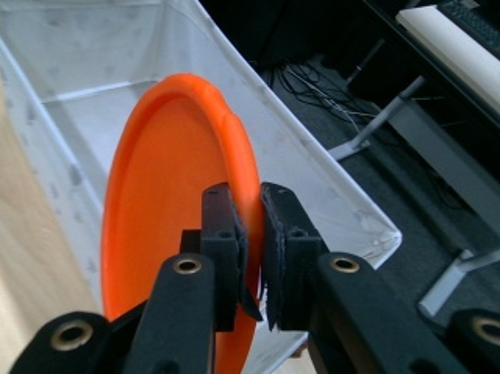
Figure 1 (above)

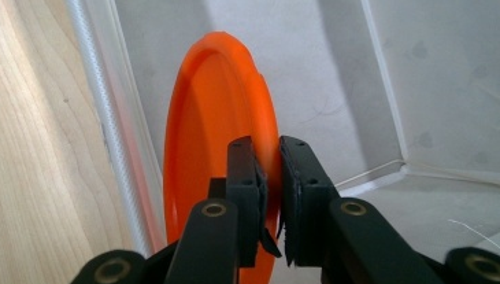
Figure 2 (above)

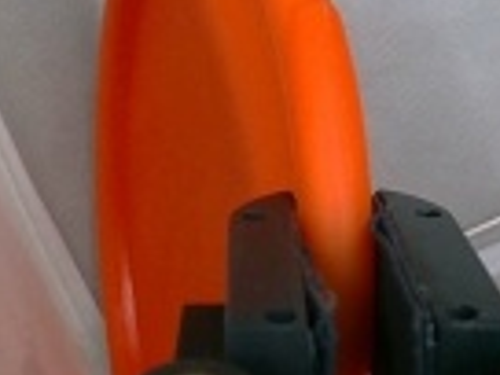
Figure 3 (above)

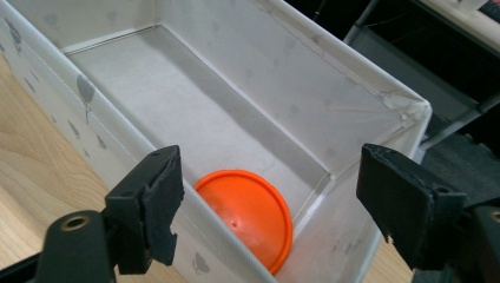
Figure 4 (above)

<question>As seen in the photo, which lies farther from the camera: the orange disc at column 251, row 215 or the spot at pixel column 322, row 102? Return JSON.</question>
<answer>{"estimate": "spot at pixel column 322, row 102"}</answer>
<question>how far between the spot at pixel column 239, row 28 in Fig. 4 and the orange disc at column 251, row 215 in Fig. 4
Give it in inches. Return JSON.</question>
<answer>{"estimate_in": 11.3}</answer>
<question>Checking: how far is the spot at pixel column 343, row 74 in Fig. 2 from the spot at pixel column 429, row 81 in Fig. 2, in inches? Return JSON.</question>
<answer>{"estimate_in": 3.3}</answer>
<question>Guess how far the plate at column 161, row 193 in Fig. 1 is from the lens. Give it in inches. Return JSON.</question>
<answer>{"estimate_in": 8.1}</answer>
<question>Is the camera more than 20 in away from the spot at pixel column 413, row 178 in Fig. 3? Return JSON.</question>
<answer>{"estimate": false}</answer>
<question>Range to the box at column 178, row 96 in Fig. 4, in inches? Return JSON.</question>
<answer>{"estimate_in": 17.0}</answer>
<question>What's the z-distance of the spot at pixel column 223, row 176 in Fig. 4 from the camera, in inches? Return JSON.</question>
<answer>{"estimate_in": 13.1}</answer>
